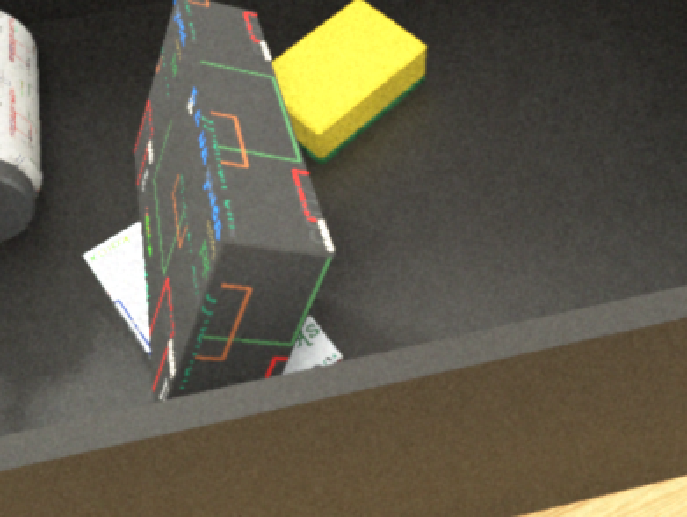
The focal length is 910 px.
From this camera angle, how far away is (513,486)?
39.9cm

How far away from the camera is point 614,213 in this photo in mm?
533

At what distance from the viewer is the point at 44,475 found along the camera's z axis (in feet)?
0.869

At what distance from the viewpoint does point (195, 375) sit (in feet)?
1.094

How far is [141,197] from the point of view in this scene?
445 mm

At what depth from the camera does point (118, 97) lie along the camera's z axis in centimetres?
59.3
